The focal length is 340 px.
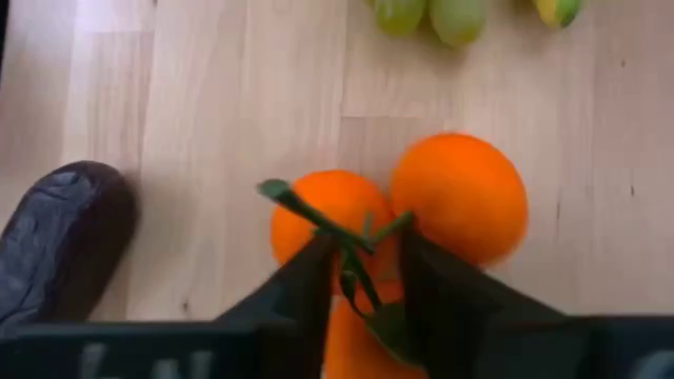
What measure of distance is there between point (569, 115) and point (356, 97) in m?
0.079

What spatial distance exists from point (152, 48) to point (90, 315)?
0.412 feet

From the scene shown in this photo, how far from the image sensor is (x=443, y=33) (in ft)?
0.384

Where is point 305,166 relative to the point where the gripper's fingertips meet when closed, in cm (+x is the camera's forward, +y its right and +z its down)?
(3.1, -2.4, -2.8)

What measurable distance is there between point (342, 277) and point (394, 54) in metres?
0.092

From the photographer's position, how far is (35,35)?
0.176 meters

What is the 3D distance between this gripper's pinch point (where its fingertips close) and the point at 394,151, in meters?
0.044

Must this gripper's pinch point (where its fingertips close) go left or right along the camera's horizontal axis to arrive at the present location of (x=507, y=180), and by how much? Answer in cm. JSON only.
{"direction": "right", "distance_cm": 3.8}

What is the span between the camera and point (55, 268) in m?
0.129

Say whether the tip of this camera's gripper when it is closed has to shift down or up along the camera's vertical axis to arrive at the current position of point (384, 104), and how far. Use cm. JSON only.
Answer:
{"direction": "up", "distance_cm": 5.3}

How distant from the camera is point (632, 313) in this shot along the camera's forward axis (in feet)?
0.376

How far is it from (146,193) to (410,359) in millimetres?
131

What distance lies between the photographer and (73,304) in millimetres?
143

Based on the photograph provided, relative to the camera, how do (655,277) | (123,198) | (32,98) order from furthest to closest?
(32,98) → (123,198) → (655,277)

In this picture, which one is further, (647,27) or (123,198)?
(123,198)

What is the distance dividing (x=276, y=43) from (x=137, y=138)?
78 mm

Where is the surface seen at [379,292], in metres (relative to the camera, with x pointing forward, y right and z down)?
(0.103, 0.013, 0.031)

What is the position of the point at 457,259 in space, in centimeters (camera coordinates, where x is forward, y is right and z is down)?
(8.6, 3.0, 1.8)

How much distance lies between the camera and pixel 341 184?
0.360 feet

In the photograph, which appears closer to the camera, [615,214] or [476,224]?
[476,224]

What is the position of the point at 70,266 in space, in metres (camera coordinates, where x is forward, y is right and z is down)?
(0.134, -0.106, 0.031)

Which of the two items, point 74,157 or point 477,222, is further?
point 74,157

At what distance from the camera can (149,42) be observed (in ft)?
0.529

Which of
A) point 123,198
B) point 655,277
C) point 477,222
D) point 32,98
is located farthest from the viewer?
point 32,98

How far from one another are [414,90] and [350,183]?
0.170ft

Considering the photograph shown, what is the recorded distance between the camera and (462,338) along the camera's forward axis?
6.5 centimetres

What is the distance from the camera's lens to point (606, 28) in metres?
0.124
